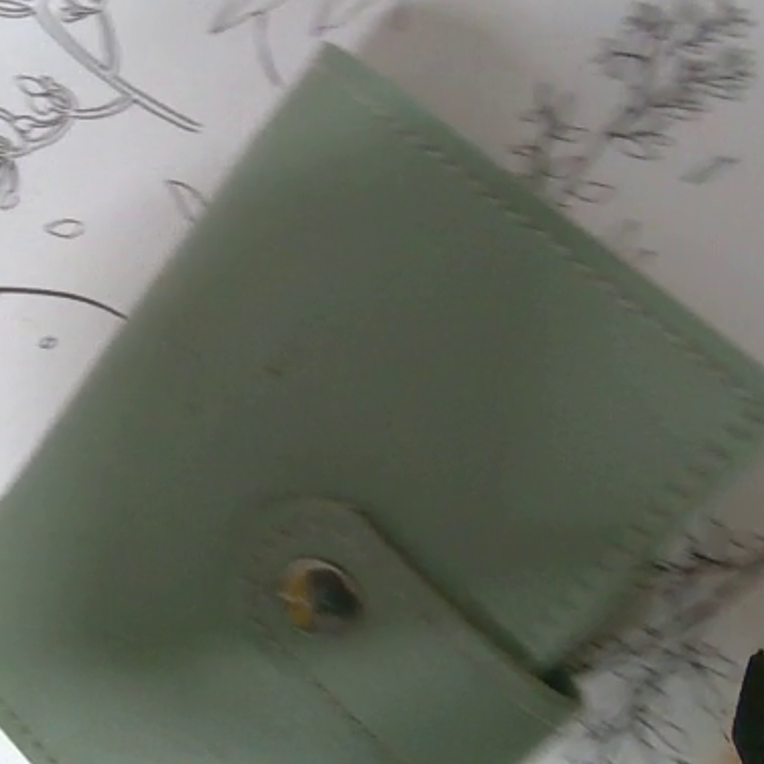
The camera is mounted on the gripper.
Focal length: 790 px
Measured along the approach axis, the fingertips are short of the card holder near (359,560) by 1.0 cm.
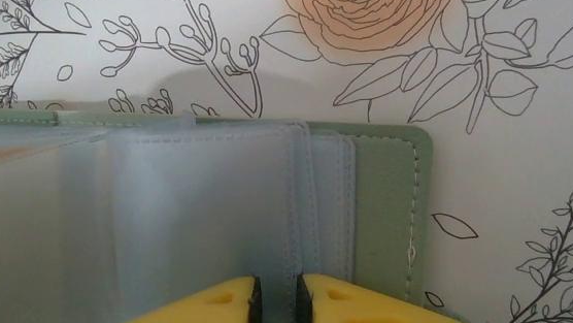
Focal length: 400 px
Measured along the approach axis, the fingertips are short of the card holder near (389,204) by 0.8 cm.
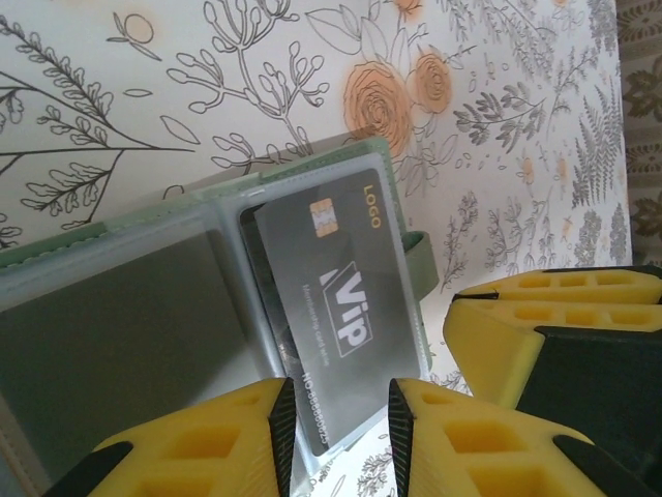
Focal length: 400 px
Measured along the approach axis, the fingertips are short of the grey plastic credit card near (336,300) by 4.3 cm.
